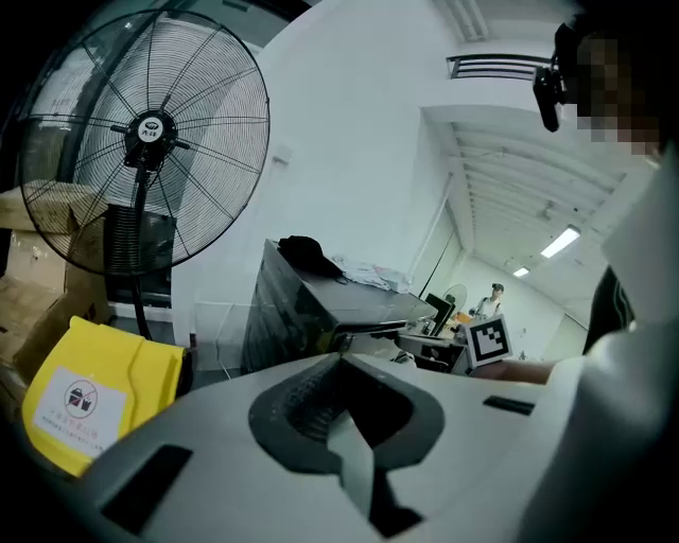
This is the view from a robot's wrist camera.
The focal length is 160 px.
Operator: how far is the spot at (212, 226) from the spot at (406, 266) in real life
Measure in centimetres. Number only.
Robot: 208.8
Operator: How far apart, point to point, are the spot at (406, 390) and the spot at (429, 187)? Measure in centimetres. Number only.
Robot: 211.1
Operator: What is the depth value of the spot at (212, 226)? Measure in centimetres. Number only.
Robot: 49.4
Operator: Tell me which of the spot at (406, 266) and the spot at (410, 382) is more distant from the lens.
Robot: spot at (406, 266)
Operator: Distance of the spot at (406, 390) from the lens? Measure in centimetres. Number only.
Robot: 5.7
Operator: Depth estimate for the spot at (429, 187), please. Measure in centimetres. Number only.
Robot: 158.2
Operator: Camera distance of the spot at (470, 243)? Measure in centimetres. Number only.
Robot: 376.9
Operator: Find the depth of the spot at (366, 198). Measure in centimetres. Number only.
Robot: 112.5
